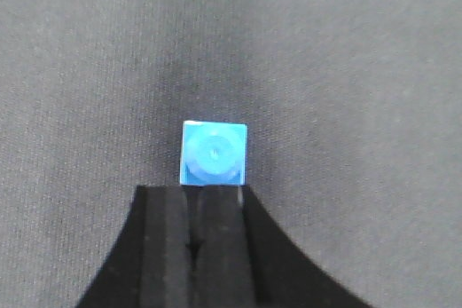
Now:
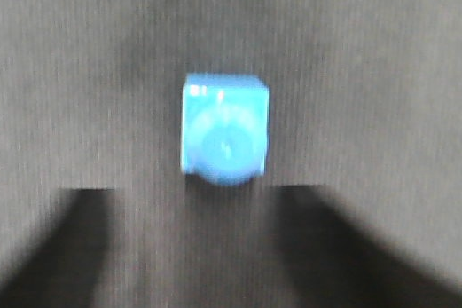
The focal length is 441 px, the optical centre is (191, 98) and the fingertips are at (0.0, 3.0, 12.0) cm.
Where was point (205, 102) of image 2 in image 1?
[199, 126]
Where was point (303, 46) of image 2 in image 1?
[273, 110]
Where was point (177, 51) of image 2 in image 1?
[179, 110]
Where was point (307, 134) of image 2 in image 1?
[279, 178]
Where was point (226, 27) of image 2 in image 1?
[216, 93]
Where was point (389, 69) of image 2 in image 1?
[339, 128]
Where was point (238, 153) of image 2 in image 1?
[223, 157]
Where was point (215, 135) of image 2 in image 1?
[206, 143]
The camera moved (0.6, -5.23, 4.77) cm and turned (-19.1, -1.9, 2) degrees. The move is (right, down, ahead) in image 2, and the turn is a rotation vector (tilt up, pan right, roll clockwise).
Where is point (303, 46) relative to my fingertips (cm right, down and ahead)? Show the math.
Same point in image 1: (273, 110)
Lens distortion: small
Without the rotation = (273, 110) rotated by (19.1, 1.9, -2) degrees = (291, -45)
Shift in y = -45 - 46 = -91 px
Pixels from centre = -45 - 98 = -143 px
Depth = (focal length × move down - pixels from centre × move ahead) / shift = (441 × (-5.23) - (-143) × 4.77) / (-91) = (-2306.43 - (-682.11)) / (-91) = -1624.32 / (-91) = 17.8 cm
Right of the camera = (x - centre x) × depth / focal length = (303 - 191) × 17.8 / 441 = 4.5 cm
Down from the camera = (y - centre y) × depth / focal length = (46 - 98) × 17.8 / 441 = -2.1 cm
Offset = (right, down, depth) - fingertips = (4.5, -2.1, 17.8) - (0.0, 3.0, 12.0) = (4.5, -5.1, 5.8) cm
Would closing now pinch that exact spot? no
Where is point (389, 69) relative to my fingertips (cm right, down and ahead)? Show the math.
Same point in image 1: (339, 128)
Lens distortion: small
Without the rotation = (339, 128) rotated by (19.1, 1.9, -2) degrees = (360, -28)
Shift in y = -28 - 69 = -97 px
Pixels from centre = -28 - 98 = -126 px
Depth = (focal length × move down - pixels from centre × move ahead) / shift = (441 × (-5.23) - (-126) × 4.77) / (-97) = (-2306.43 - (-601.02)) / (-97) = -1705.41 / (-97) = 17.6 cm
Right of the camera = (x - centre x) × depth / focal length = (389 - 191) × 17.6 / 441 = 7.9 cm
Down from the camera = (y - centre y) × depth / focal length = (69 - 98) × 17.6 / 441 = -1.2 cm
Offset = (right, down, depth) - fingertips = (7.9, -1.2, 17.6) - (0.0, 3.0, 12.0) = (7.9, -4.2, 5.6) cm
Would closing now pinch that exact spot? no
